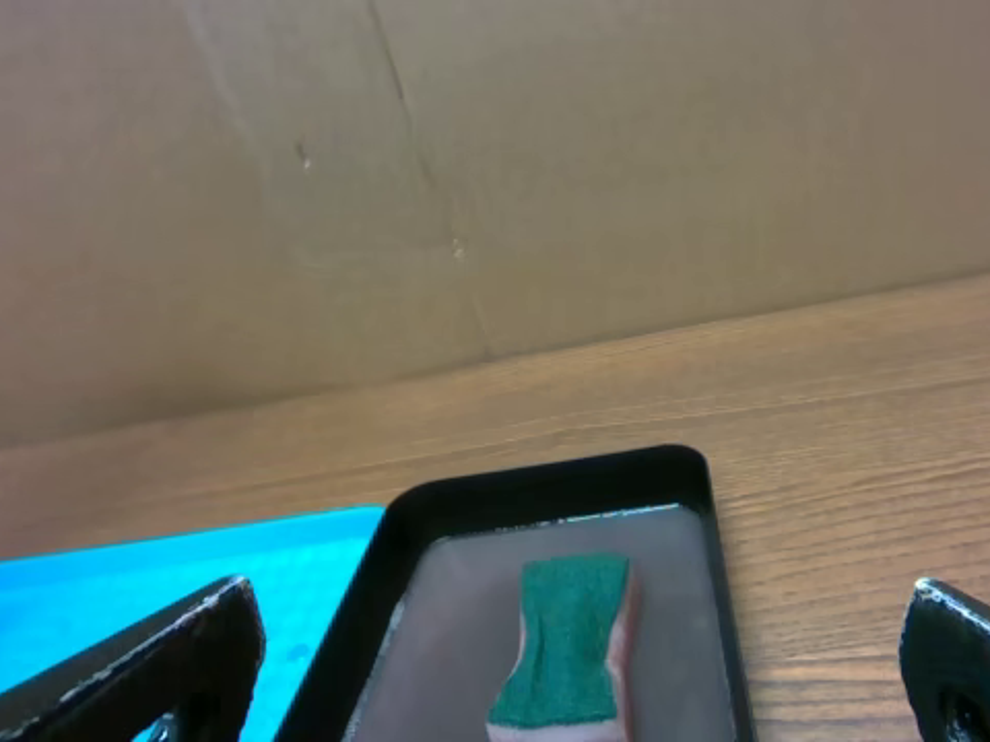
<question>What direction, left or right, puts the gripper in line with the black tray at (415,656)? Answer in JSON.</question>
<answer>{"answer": "left"}</answer>
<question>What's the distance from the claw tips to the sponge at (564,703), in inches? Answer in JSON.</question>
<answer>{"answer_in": 7.6}</answer>
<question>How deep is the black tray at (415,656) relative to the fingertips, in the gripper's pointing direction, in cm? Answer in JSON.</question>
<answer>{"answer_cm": 17.3}</answer>
